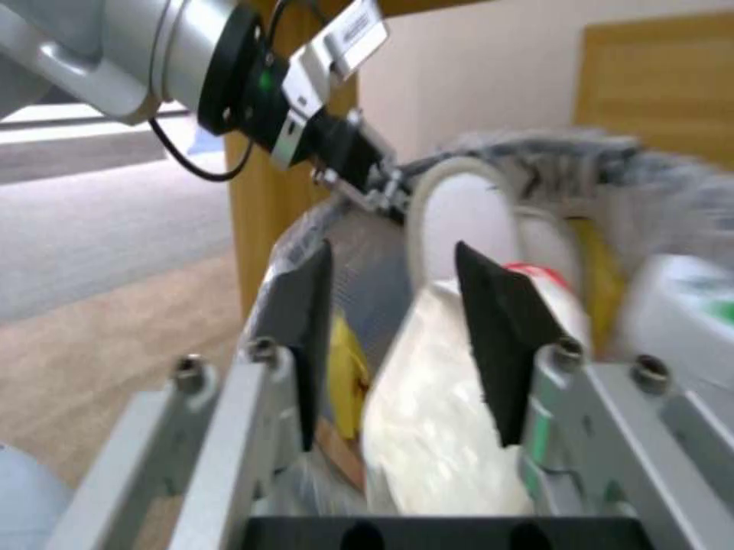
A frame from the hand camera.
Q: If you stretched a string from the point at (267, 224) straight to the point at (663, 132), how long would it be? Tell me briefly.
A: Best guess: 744 millimetres.
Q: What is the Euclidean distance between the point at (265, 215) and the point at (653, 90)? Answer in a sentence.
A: It's about 735 millimetres.
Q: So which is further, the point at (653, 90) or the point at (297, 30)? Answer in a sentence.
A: That would be the point at (297, 30).
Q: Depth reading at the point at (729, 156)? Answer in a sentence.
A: The point at (729, 156) sits about 271 millimetres away.
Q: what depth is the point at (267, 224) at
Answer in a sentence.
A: Its depth is about 868 millimetres.
